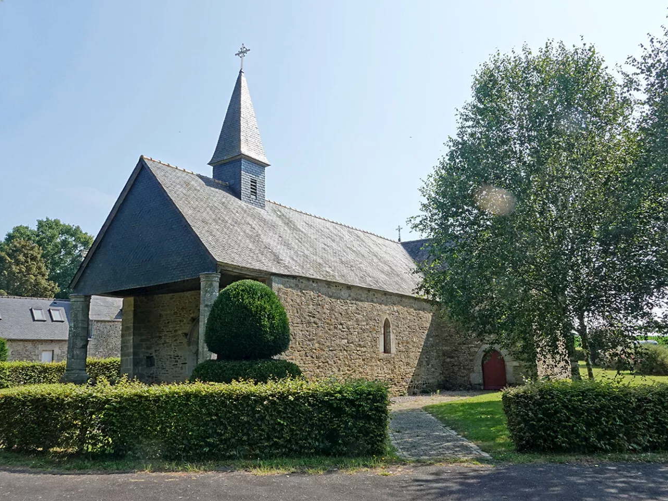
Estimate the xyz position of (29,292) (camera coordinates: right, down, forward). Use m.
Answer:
(-26.86, 3.67, 43.36)

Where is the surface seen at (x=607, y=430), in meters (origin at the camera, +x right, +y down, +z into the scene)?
(4.44, 2.92, 8.00)

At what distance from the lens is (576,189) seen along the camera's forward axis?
12160 mm

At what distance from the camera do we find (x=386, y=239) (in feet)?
90.9

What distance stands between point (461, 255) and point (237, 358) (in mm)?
6590

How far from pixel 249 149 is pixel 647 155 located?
45.1ft

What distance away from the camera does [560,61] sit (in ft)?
44.0

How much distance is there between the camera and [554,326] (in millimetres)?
11628

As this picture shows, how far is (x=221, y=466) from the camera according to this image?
741 cm

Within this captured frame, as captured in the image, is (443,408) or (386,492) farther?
(443,408)

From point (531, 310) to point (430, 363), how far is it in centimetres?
1082

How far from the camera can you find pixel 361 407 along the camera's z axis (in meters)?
7.96

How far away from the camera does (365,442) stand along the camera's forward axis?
311 inches

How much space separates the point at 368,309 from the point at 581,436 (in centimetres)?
1114

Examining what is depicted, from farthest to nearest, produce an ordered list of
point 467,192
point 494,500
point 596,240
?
point 467,192
point 596,240
point 494,500

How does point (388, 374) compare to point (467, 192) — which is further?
point (388, 374)

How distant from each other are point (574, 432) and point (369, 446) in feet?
10.9

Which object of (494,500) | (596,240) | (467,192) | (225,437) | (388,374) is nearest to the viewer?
(494,500)

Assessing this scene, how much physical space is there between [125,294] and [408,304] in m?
11.3

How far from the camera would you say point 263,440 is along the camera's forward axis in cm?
783

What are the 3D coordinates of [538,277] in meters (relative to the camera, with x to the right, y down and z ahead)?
(5.09, 0.69, 12.30)

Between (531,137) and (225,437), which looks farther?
(531,137)

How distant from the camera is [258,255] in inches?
596
